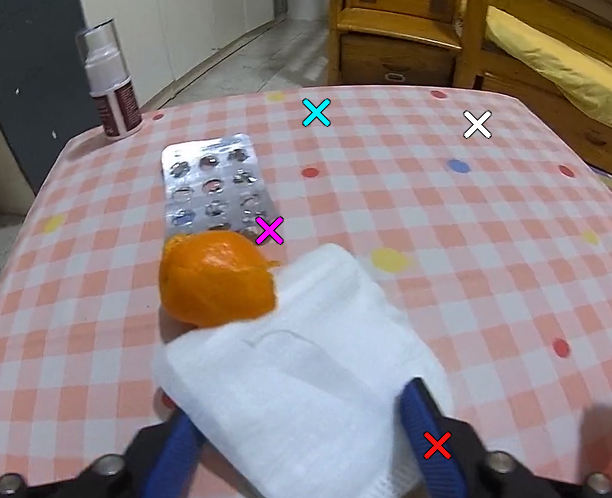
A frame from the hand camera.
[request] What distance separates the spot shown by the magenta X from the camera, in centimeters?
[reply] Roughly 17.4 cm
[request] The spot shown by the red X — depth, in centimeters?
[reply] Roughly 7.7 cm
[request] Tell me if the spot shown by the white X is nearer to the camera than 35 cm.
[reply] Yes
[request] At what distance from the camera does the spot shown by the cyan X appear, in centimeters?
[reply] Roughly 26.1 cm
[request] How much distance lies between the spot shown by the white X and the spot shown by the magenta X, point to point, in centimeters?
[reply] Roughly 19.5 cm
